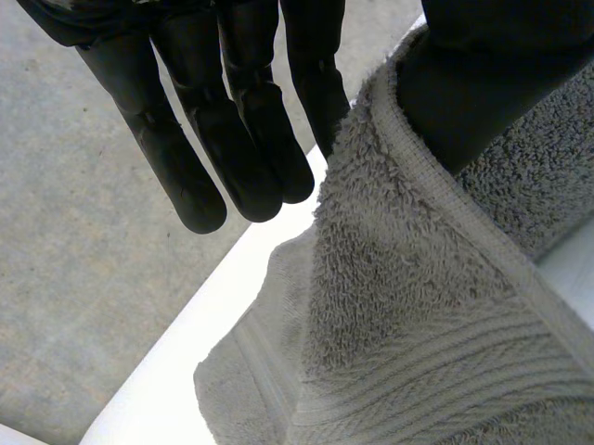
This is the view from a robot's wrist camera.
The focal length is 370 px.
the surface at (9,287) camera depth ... 0.53 m.
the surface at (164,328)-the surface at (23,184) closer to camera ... The surface at (23,184).
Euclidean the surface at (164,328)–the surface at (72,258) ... 0.18 m.
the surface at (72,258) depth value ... 0.56 m.
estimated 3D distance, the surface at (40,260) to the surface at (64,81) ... 0.27 m.
